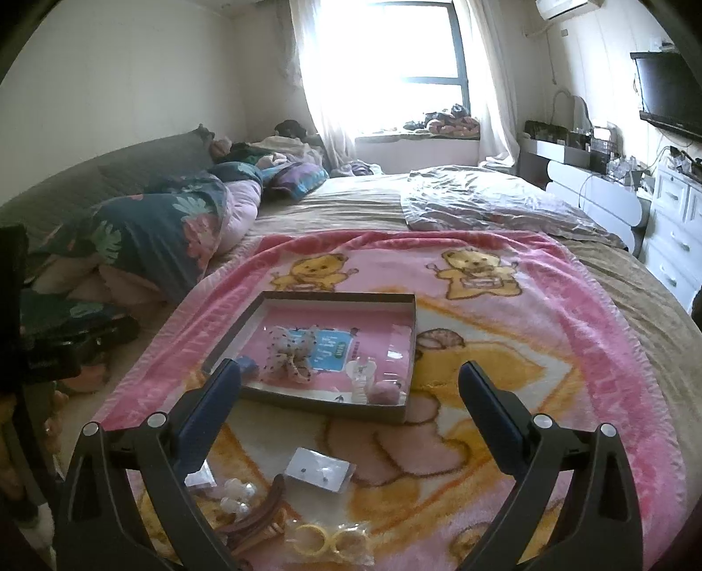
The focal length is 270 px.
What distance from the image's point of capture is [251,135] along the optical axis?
97.89 inches

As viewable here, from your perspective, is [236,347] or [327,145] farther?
[327,145]

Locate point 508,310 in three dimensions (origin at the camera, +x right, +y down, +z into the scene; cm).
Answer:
(28.2, 4.5, 43.0)

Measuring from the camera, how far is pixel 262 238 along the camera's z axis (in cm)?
78.5

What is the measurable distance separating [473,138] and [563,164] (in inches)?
42.59

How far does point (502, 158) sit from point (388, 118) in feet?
4.252

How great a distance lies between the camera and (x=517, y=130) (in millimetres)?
2060

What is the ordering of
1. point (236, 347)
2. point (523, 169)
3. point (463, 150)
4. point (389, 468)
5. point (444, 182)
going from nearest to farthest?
point (389, 468), point (236, 347), point (444, 182), point (523, 169), point (463, 150)

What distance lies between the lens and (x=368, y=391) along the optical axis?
0.301 metres

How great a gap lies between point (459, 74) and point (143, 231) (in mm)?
3515

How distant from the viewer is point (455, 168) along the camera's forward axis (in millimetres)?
1545

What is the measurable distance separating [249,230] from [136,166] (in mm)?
1057

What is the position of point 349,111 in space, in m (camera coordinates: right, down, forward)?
(-0.009, -1.816, 2.422)

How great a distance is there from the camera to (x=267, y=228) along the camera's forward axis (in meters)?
1.017

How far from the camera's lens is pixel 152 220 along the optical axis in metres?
0.489

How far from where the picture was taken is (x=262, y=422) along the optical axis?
12.39 inches

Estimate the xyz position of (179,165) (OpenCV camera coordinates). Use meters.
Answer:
(-1.173, -0.823, 1.460)

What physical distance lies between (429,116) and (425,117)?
0.048 m

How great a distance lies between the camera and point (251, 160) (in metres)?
1.800

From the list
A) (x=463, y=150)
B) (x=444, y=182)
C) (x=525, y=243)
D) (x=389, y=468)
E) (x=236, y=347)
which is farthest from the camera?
(x=463, y=150)

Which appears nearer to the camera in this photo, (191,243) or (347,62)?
(191,243)

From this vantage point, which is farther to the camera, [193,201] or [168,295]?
[193,201]

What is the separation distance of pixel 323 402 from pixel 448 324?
24.9 cm
